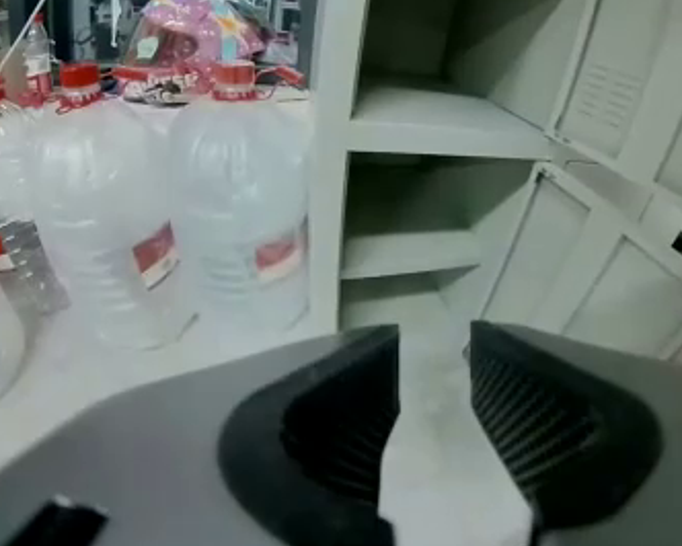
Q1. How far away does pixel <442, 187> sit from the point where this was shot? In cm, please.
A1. About 62.3 cm.

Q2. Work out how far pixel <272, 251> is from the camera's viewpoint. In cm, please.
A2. 54.4 cm or so.

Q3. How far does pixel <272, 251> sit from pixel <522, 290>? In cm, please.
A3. roughly 40.2 cm

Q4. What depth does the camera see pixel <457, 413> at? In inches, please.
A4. The camera is 22.5 in from pixel <457, 413>.

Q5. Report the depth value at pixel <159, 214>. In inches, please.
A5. I'd say 20.3 in.

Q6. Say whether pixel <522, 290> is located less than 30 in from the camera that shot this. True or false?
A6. True

